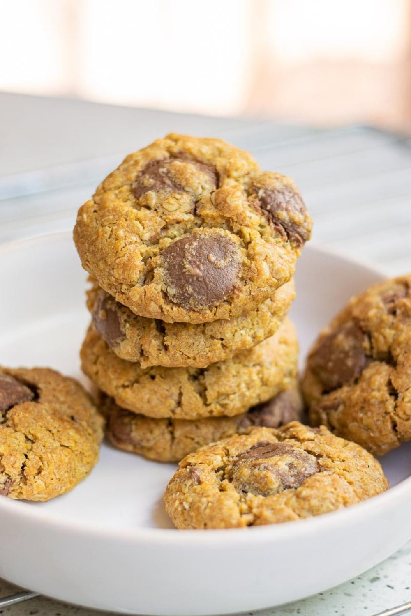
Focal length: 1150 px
I'd like the distance from the camera to the spot at pixel (195, 352).
[A] 33 centimetres [B] 4 centimetres [C] 8 centimetres [D] 16 centimetres
-> [A]
Tell me if the spot at pixel (319, 313) is nearer to the camera than 20 centimetres.
[A] Yes [B] No
-> [B]
Looking at this photo, what's the depth of the stack of cookies?
[A] 32 centimetres [B] 66 centimetres
-> [A]
The chocolate chunk at (271, 469) — depth?
[A] 32 centimetres [B] 20 centimetres
-> [A]
